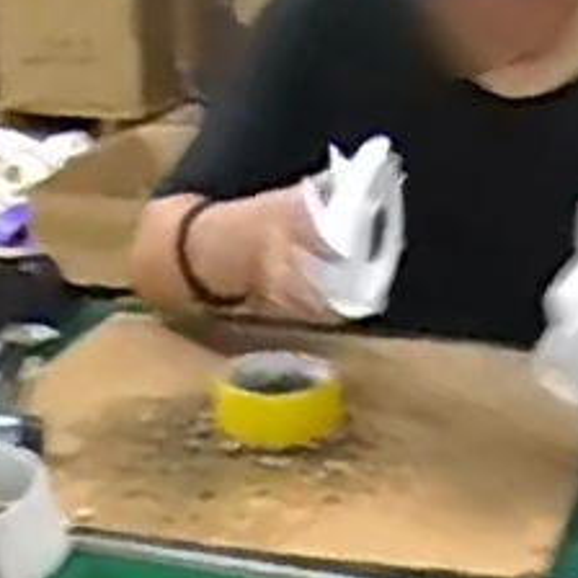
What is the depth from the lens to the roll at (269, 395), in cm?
112.9
